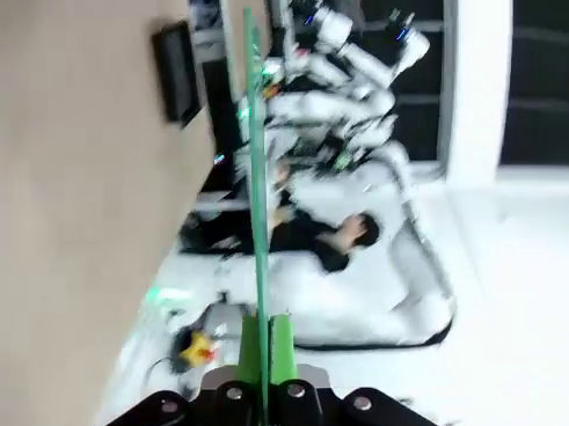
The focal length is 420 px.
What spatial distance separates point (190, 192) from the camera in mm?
846

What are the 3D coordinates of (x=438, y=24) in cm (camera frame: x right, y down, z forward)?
(174.5, -212.5, 419.5)

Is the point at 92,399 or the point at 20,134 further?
the point at 92,399

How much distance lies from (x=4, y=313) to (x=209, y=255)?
0.713 m

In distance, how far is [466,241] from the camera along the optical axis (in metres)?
4.138

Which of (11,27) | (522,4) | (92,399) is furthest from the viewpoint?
(522,4)

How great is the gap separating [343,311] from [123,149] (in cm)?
58.9

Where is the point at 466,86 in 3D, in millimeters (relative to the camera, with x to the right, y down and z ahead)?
(2033, -1421, 4247)

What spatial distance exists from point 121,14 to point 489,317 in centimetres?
362.7

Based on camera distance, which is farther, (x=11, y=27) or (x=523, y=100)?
(x=523, y=100)

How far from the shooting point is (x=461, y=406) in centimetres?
265.8

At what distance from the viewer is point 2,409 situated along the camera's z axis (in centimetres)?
29.0

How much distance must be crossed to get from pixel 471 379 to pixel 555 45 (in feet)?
12.995

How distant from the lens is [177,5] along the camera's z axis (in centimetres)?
75.6

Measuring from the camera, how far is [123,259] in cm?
55.7

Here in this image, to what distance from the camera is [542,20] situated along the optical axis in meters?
3.897

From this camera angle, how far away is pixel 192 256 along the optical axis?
3.330ft

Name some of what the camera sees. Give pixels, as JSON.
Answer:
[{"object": "PCB", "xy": [254, 161]}]
